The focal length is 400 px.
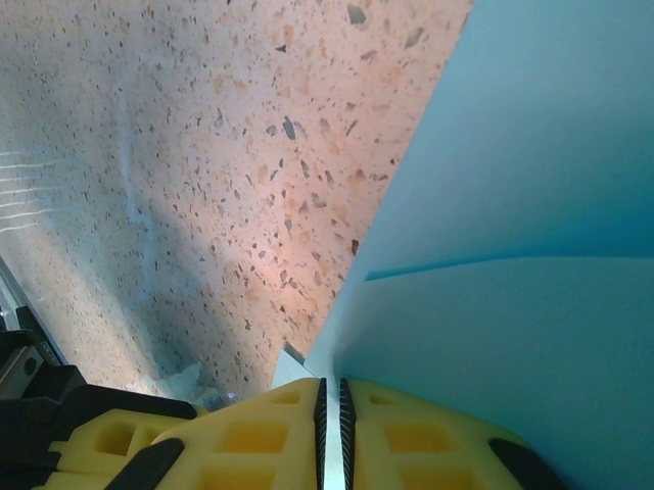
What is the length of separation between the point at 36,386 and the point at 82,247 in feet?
0.324

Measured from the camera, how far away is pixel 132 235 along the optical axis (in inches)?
6.55

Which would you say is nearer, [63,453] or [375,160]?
[375,160]

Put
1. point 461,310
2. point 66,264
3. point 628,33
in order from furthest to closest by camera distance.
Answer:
point 66,264 > point 461,310 > point 628,33

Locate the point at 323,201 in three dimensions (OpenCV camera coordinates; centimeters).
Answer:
(-0.1, -1.0, 8.5)

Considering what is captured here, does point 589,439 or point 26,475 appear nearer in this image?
point 589,439

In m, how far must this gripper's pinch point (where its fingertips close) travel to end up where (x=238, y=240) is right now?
0.049

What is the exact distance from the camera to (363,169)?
7.6cm

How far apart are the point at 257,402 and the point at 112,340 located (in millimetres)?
190

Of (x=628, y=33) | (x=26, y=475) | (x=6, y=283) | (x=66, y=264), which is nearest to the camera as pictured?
(x=628, y=33)

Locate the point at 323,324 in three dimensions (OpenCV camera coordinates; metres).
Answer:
(-0.001, 0.018, 0.095)

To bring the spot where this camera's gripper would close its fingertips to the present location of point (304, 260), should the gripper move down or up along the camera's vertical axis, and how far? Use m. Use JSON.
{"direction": "up", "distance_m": 0.032}

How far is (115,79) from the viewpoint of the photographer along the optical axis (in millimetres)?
140

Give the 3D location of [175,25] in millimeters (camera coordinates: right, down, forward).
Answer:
(-41, -60, 107)

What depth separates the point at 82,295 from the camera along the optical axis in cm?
25.2

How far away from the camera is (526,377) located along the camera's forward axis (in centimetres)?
6.0

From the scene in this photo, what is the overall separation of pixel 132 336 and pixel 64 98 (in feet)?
0.384

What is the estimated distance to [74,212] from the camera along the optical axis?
0.218m

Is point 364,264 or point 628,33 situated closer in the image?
point 628,33

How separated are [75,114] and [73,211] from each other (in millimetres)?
63

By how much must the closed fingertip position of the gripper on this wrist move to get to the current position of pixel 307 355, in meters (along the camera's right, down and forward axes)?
(-0.007, -0.007, 0.010)

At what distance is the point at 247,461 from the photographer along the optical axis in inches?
2.25

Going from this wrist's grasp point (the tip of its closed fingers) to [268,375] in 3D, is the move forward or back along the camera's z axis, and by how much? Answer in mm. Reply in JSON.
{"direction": "forward", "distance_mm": 26}

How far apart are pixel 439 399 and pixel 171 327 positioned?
4.83 inches

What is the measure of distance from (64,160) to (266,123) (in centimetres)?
16.9

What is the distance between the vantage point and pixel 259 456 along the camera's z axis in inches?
2.28

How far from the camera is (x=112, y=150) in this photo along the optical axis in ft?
0.519
